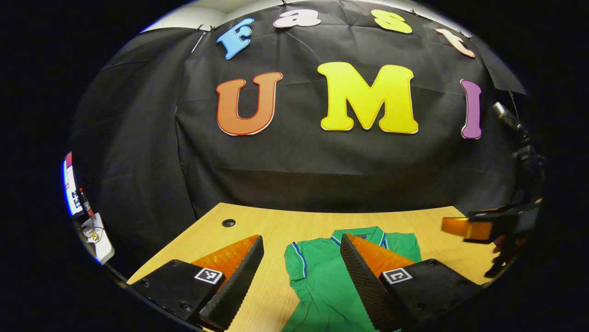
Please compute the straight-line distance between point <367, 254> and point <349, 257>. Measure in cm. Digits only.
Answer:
2.0
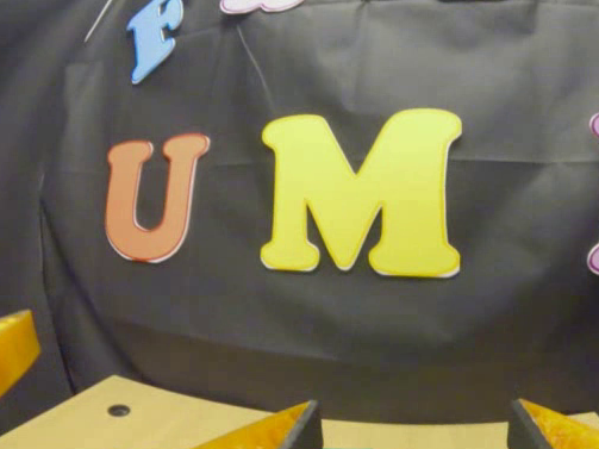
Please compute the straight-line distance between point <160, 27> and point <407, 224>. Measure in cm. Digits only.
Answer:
92.9
